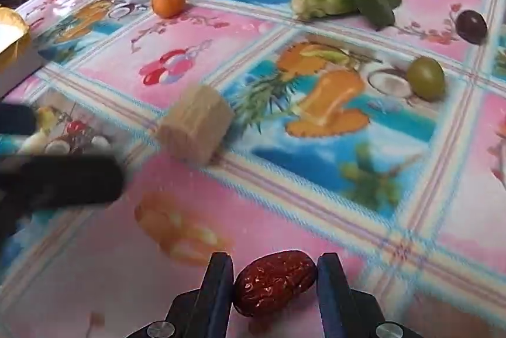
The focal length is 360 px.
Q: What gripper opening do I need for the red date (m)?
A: 0.019
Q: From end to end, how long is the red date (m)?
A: 0.031
